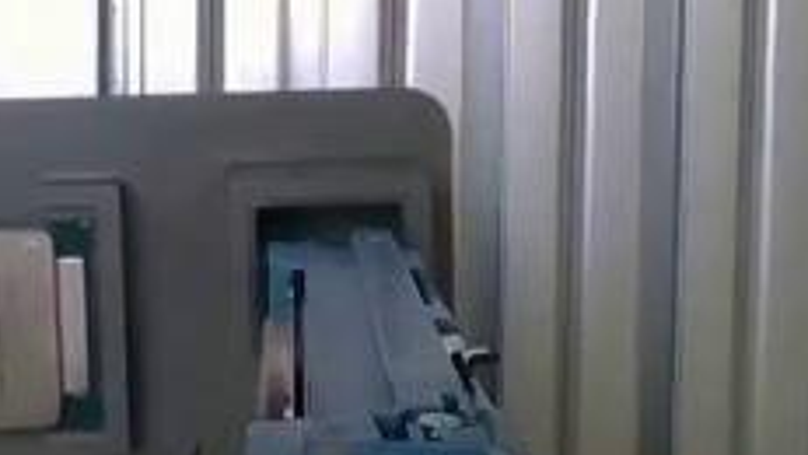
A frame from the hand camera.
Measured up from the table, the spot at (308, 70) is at 0.0 centimeters.
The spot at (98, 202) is 1.6 centimeters above the table.
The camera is 30.4 centimeters above the table.
